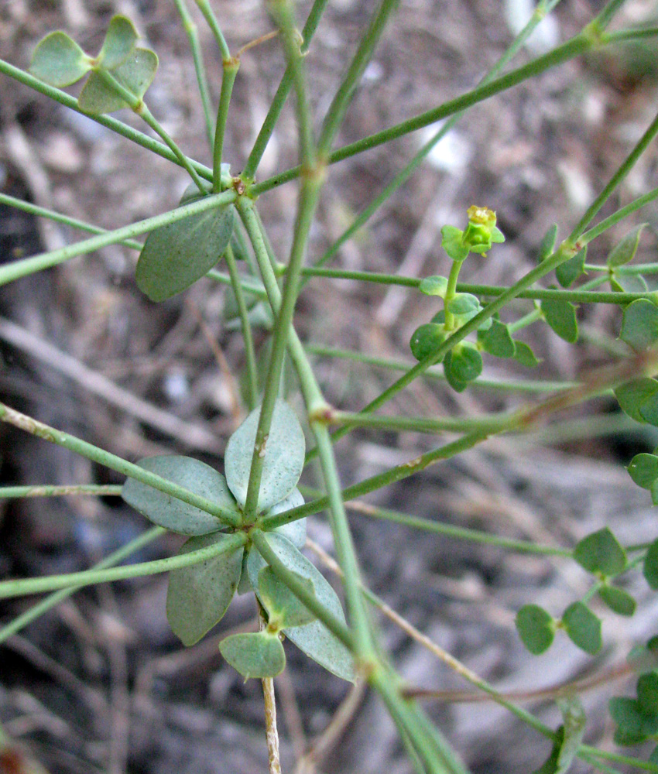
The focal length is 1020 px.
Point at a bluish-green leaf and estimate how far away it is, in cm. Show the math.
Pixel: (327, 599)
Opposite edges: (269, 532), (347, 679)
Size in the image = sqrt((347 - 269)**2 + (679 - 532)**2) = 166 px
Real size ~ 1.8 cm
Distance from the camera = focal length * real size / size in the image = 1020 * 1.8 / 166 = 11.1 cm
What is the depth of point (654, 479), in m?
0.116
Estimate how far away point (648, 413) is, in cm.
11.4
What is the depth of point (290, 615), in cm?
10.4
